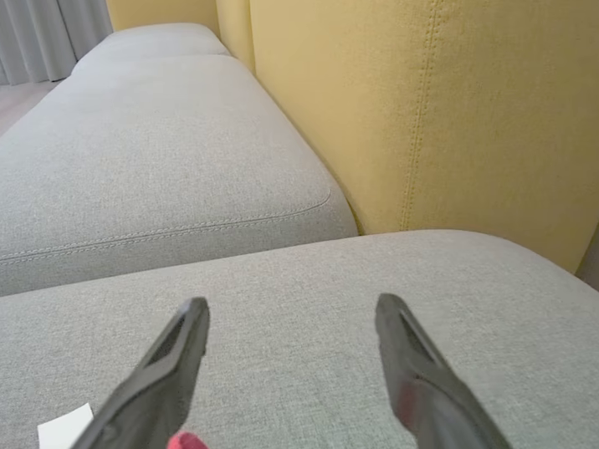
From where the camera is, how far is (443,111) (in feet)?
1.380

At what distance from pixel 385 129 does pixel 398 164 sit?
41mm

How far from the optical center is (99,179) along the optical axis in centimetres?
50.5

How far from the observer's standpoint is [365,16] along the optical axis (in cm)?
47.7

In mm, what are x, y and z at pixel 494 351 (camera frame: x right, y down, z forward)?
(113, 74, 234)

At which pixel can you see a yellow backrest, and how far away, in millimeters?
(461, 83), 404 millimeters

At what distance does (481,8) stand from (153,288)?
1.177 ft

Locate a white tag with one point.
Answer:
(63, 434)

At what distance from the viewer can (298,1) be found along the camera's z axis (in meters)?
0.748

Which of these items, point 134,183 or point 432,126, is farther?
point 134,183

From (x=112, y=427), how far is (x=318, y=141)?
0.658 metres

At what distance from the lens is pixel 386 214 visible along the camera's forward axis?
0.500 metres

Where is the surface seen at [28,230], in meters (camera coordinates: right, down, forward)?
(-0.295, 0.006, 0.436)

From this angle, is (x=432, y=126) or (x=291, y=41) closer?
(x=432, y=126)

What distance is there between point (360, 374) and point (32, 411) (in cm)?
17.2

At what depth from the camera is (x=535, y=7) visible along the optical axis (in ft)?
1.239

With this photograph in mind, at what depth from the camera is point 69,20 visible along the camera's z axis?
3.007 m

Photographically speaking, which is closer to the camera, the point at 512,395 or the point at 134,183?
the point at 512,395

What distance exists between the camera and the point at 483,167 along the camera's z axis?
0.447 meters
